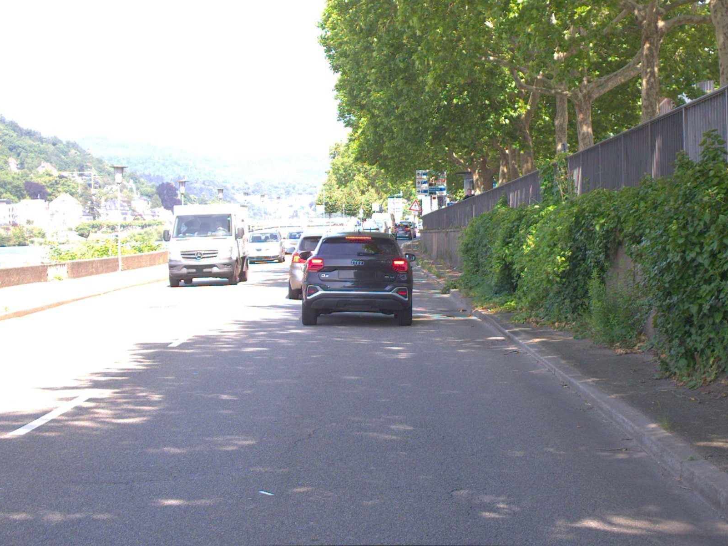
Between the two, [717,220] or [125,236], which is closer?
[717,220]

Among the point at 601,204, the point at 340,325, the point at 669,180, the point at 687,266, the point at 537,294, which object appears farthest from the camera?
the point at 537,294

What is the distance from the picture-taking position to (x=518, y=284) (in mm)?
28850

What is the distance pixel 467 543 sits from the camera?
7.84 metres

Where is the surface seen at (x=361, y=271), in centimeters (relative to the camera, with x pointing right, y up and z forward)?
(-4, 2, 2445)

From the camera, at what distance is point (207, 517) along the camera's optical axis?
8309 mm

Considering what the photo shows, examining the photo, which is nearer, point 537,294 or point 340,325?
point 340,325

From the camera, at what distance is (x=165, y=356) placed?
62.1ft

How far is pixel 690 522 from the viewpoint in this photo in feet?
27.6

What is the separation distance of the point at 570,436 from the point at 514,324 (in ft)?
38.2

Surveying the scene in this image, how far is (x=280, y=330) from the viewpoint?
77.2ft

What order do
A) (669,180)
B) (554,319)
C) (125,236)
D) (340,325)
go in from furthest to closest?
1. (125,236)
2. (340,325)
3. (554,319)
4. (669,180)

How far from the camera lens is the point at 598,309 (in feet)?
70.4

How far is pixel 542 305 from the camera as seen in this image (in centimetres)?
2600

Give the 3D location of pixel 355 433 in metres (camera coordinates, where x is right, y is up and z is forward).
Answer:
(-0.06, -1.20, 11.77)

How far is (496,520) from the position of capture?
27.8 ft

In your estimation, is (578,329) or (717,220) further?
(578,329)

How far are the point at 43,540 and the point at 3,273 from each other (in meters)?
34.7

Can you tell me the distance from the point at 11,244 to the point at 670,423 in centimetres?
3264

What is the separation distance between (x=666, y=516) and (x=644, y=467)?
5.50ft

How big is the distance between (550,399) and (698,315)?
1688 millimetres

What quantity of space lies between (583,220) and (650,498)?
11954mm

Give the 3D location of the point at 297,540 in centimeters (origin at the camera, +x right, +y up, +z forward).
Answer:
(-33, -133, 782)
